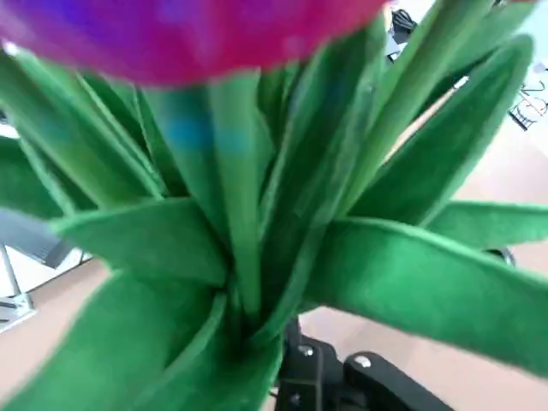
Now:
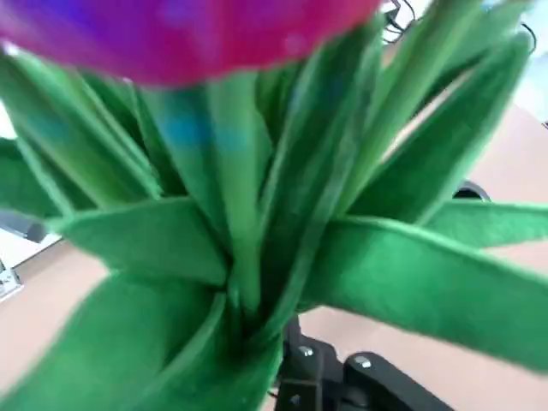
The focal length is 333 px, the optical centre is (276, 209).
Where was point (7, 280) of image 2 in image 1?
[21, 304]
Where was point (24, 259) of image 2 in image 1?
[39, 284]
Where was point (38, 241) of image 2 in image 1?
[55, 267]
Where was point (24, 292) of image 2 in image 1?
[37, 317]
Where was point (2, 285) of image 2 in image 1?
[16, 309]
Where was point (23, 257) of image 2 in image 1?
[39, 282]
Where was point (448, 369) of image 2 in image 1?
out of view
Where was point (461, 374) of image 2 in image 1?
out of view
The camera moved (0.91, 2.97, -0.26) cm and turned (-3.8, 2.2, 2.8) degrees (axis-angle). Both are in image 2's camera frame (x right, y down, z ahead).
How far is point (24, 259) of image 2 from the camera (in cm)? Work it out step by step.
In image 1: (39, 284)
Lens distortion: small
Without the rotation = (39, 284) rotated by (3.8, -2.2, -2.8) degrees = (26, 275)
Disparity in y = 275 - 259 = 16 px
Pixels from centre = 275 - 209 = 66 px
Depth = (focal length · move down - pixels from centre · move ahead) / disparity = (333 · 2.97 - 66 · (-0.26)) / 16 = (989.01 - (-17.16)) / 16 = 1006.17 / 16 = 62.9 cm
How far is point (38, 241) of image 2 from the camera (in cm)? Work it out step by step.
In image 1: (55, 267)
Lens distortion: small
Without the rotation = (55, 267) rotated by (3.8, -2.2, -2.8) degrees = (41, 257)
Disparity in y = 257 - 241 = 16 px
Pixels from centre = 257 - 209 = 48 px
Depth = (focal length · move down - pixels from centre · move ahead) / disparity = (333 · 2.97 - 48 · (-0.26)) / 16 = (989.01 - (-12.48)) / 16 = 1001.49 / 16 = 62.6 cm
